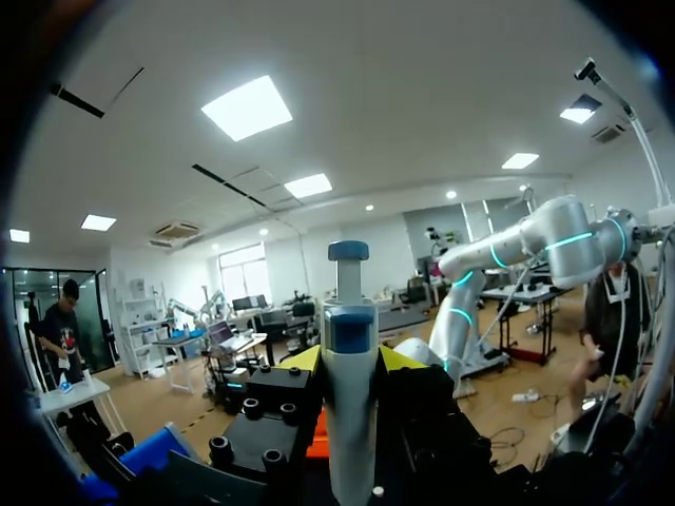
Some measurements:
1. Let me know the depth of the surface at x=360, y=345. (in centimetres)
It's about 8.3 centimetres away.
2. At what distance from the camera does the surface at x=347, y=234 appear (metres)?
The camera is 5.392 metres from the surface at x=347, y=234.
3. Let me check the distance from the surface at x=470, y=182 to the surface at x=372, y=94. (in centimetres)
Best guess: 313.2 centimetres.
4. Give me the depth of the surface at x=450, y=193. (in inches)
Maybe 170.3 inches.
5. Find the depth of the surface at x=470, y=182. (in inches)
146.8 inches or so.
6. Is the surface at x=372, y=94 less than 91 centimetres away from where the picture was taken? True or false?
false
